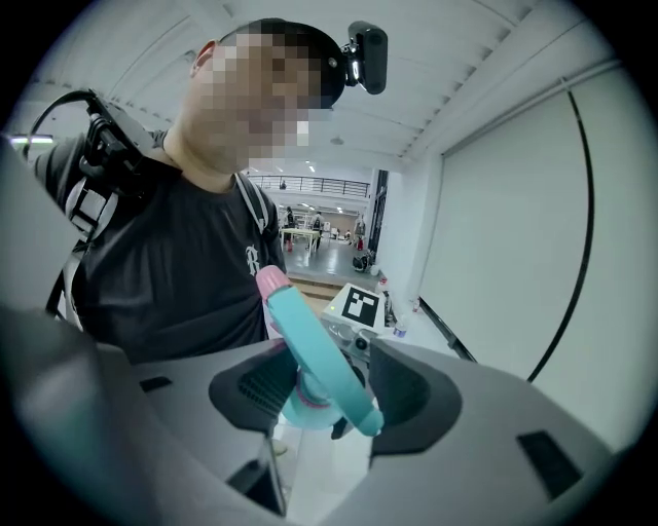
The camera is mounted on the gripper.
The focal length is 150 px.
- Depth of pixel [398, 326] from the viewer?
A: 1.09 meters
B: 0.73 meters
- B
- Camera-to-pixel [400, 235] range?
A: 10.37 meters
B: 5.30 meters
C: 2.71 meters
D: 20.29 meters
- C
- How far does the camera sit from pixel [457, 327]?
A: 0.50 meters
B: 1.99 meters
C: 1.26 meters
D: 0.80 meters
- C
- From pixel [400, 235], how far is pixel [392, 176]?
A: 10.98 meters
B: 1.80 meters
C: 3.29 meters
D: 6.01 meters
- B
